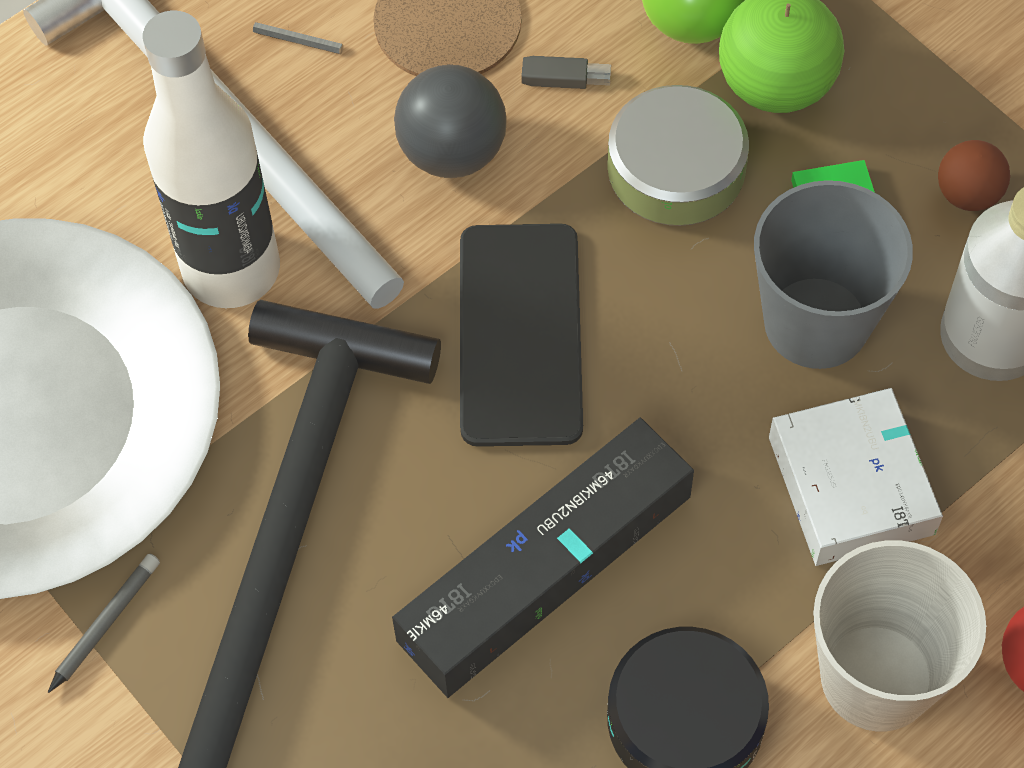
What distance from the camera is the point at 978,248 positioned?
3.908 ft

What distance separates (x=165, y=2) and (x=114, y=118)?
0.094 meters

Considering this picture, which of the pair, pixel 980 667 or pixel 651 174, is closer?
pixel 980 667

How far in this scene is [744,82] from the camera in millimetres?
1319

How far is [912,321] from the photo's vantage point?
4.226ft

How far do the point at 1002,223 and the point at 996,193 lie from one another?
0.121 metres

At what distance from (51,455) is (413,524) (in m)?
0.214

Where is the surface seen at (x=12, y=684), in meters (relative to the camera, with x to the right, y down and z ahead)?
(-0.275, 0.165, 1.193)

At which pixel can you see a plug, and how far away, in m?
(563, 72), 1.363 m

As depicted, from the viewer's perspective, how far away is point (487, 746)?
3.840ft

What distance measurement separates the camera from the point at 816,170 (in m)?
1.328

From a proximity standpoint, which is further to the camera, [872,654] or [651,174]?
[651,174]

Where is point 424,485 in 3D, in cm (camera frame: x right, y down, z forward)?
(-5.0, 5.8, 124.3)

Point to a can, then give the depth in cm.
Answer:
(687,702), 114.3 cm

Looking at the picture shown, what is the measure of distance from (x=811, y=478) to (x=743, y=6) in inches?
12.06

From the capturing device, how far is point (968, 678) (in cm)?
118.5

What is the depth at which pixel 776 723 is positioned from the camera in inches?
46.26

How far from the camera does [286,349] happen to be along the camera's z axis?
1271 millimetres

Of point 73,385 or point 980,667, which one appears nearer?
point 980,667
